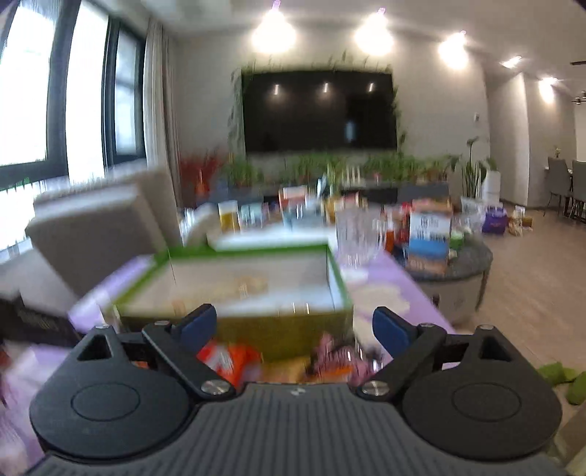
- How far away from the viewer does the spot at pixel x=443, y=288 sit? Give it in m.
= 0.79
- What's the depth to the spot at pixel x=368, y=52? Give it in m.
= 2.29
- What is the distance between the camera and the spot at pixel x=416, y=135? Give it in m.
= 2.59
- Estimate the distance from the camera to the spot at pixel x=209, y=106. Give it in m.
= 2.38
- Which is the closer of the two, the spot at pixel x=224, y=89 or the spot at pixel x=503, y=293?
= spot at pixel x=503, y=293
